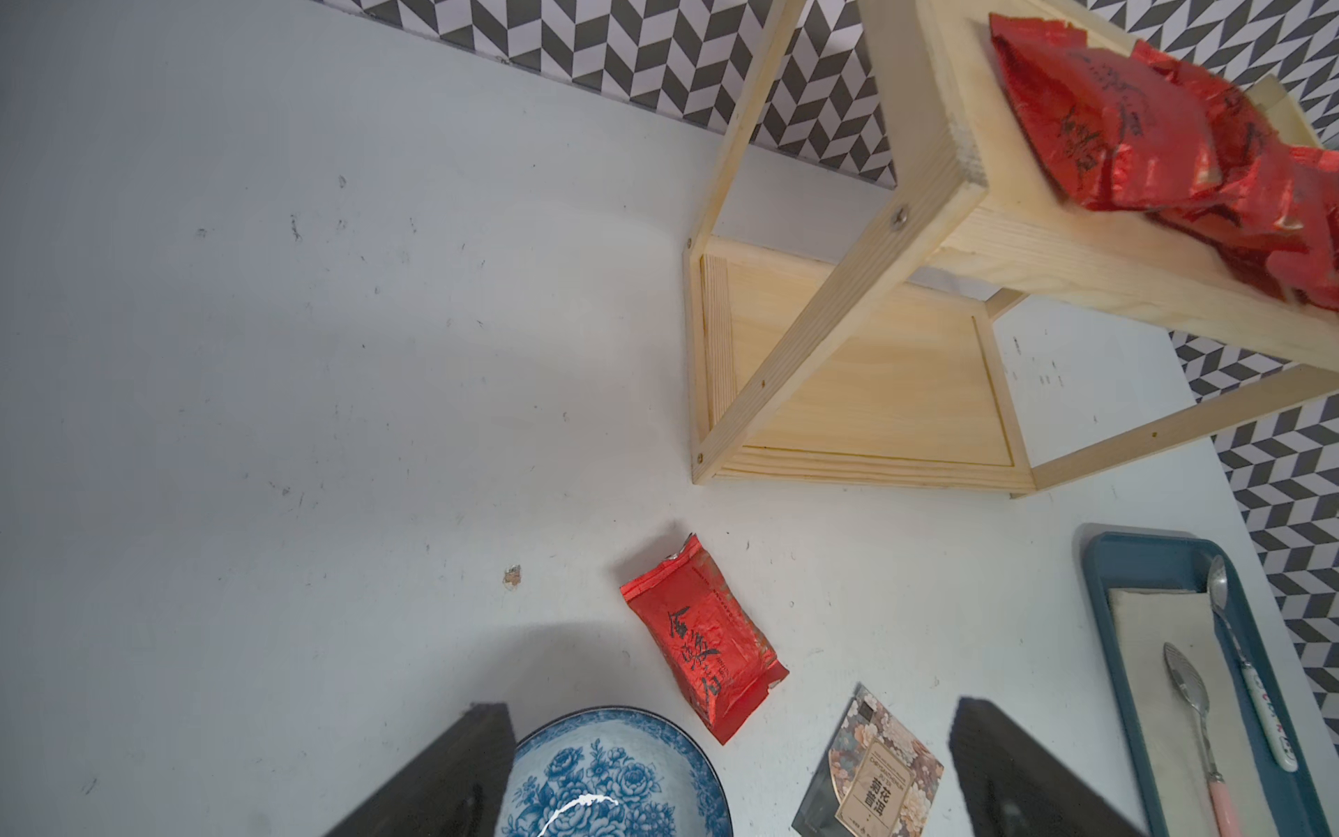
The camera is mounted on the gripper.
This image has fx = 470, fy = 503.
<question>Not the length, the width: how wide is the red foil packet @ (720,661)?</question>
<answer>5.1 cm.</answer>
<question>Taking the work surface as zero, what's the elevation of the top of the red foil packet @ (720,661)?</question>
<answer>2.5 cm.</answer>
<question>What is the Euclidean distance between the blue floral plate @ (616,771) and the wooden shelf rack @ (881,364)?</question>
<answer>32.7 cm.</answer>
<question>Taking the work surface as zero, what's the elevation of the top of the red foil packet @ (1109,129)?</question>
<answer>23.9 cm.</answer>
